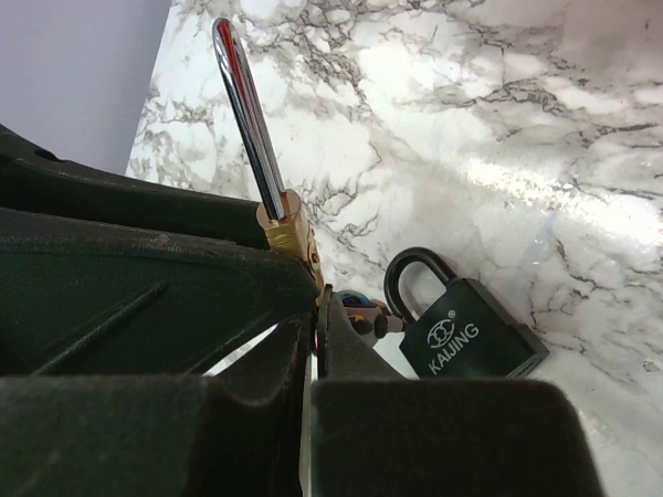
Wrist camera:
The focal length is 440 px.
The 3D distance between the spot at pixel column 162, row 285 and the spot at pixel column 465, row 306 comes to 14.3 cm.
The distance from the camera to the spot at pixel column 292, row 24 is 35.0 cm.
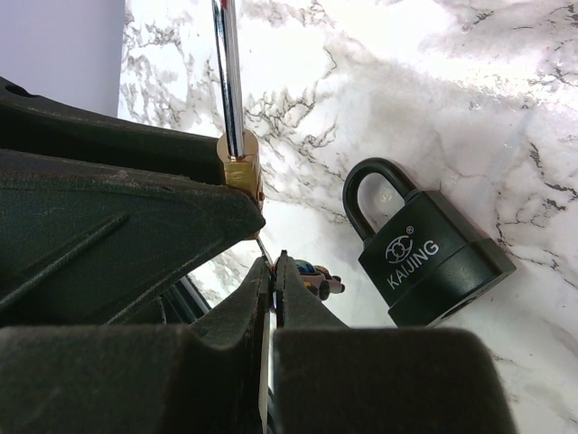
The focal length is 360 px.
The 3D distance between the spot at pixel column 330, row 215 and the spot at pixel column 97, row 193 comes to 15.3 cm.
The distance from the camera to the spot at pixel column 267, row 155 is 27.0 cm.
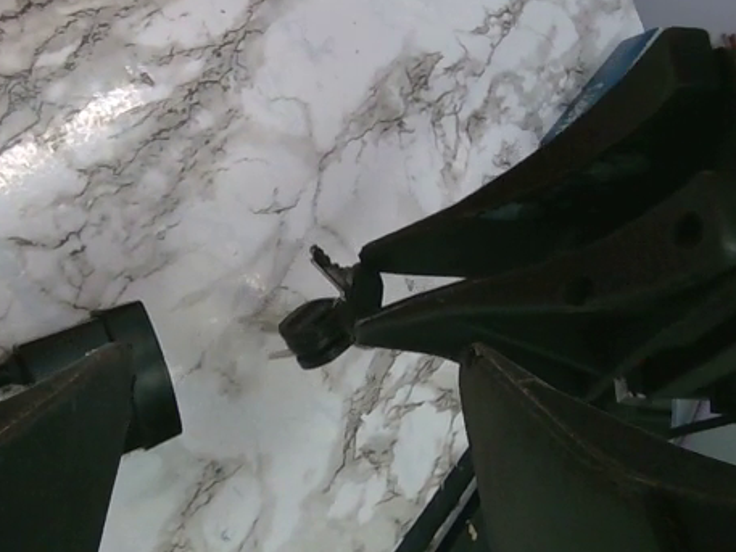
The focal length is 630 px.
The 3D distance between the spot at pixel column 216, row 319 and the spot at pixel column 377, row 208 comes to 12.1 cm.
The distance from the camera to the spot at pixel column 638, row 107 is 16.5 cm.
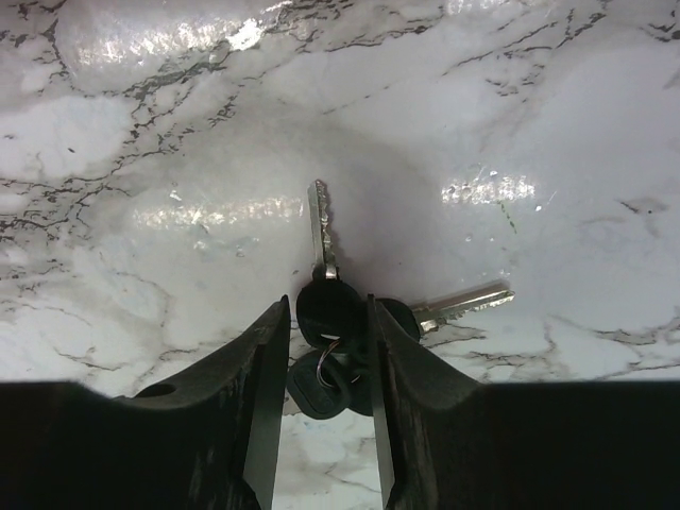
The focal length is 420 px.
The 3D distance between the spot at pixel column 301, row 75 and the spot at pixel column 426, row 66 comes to 3.6 cm.
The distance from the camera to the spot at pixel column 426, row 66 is 11.8 cm.
